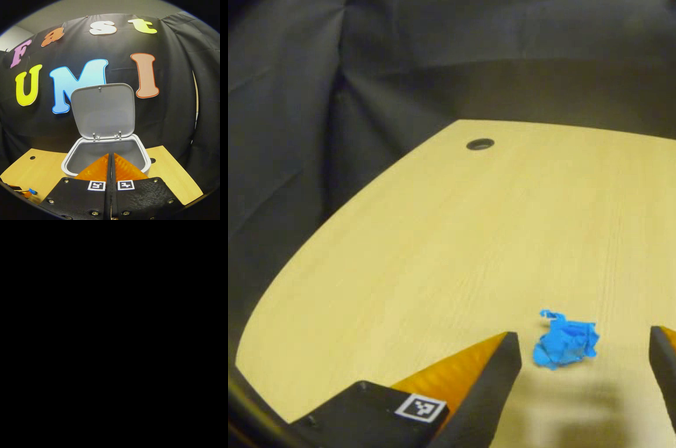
Input: Which is at less depth: point 405,119 or point 405,257? Reply in plain English.
Output: Checking point 405,119 against point 405,257, the one with less depth is point 405,257.
Input: How far into the scene is the wooden desktop at 547,225, counting from the camera? Answer in millimetres. Reply in plain English.
Output: From the viewpoint of this photo, the wooden desktop at 547,225 is 324 mm away.
Input: Estimate how far from the lens point 422,113 is. Answer in millimetres. Reply in plain English.
Output: From the lens, point 422,113 is about 766 mm away.
